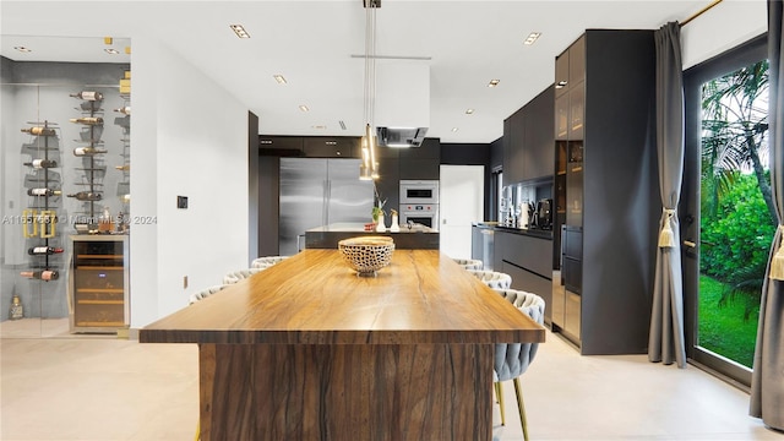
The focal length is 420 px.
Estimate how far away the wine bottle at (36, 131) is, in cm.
377.7
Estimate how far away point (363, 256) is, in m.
1.95
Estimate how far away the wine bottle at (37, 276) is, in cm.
380.5
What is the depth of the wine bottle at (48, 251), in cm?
380.5
